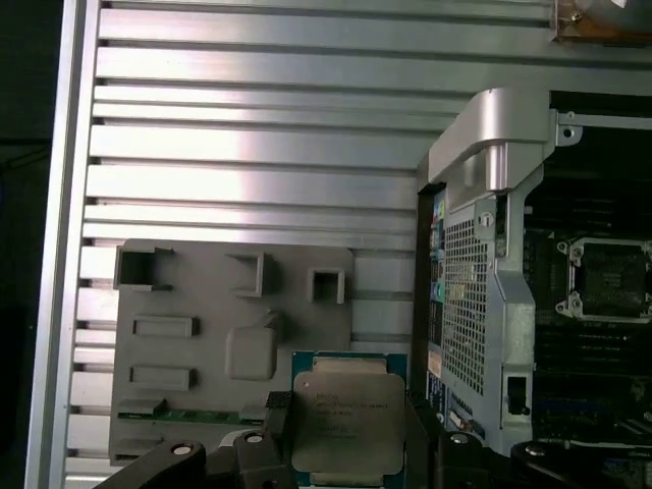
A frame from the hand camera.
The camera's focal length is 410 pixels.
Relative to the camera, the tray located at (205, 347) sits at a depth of 375 millimetres.
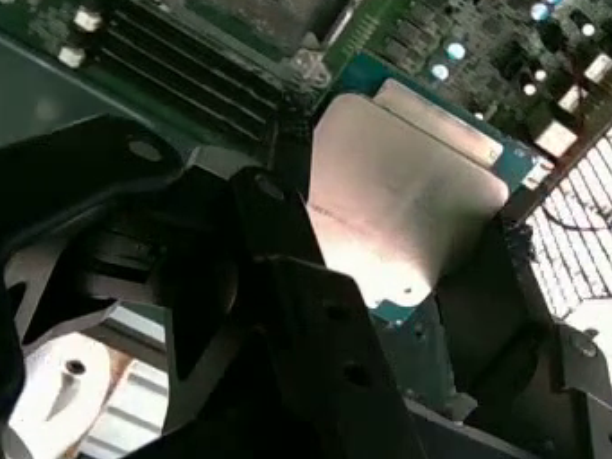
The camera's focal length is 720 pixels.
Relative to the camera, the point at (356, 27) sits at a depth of 337 millimetres.
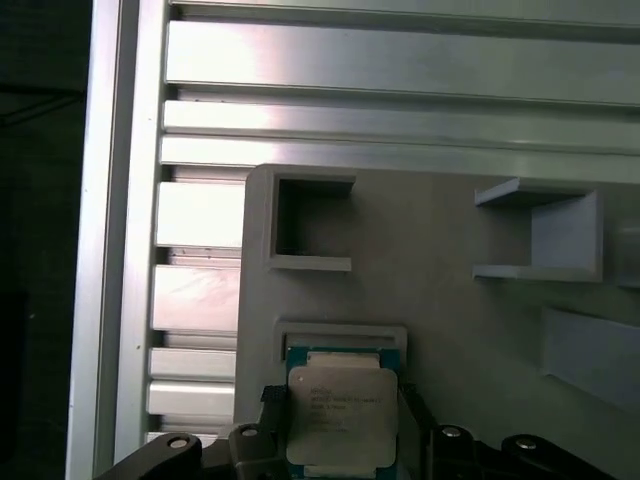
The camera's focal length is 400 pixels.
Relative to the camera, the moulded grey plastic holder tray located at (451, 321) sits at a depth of 184 millimetres.
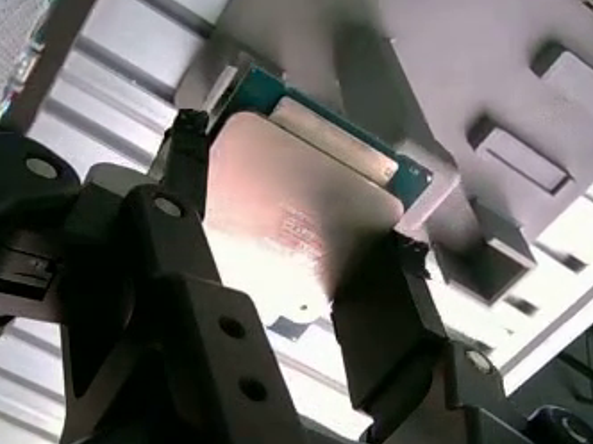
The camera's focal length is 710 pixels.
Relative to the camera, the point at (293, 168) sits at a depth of 139 millimetres.
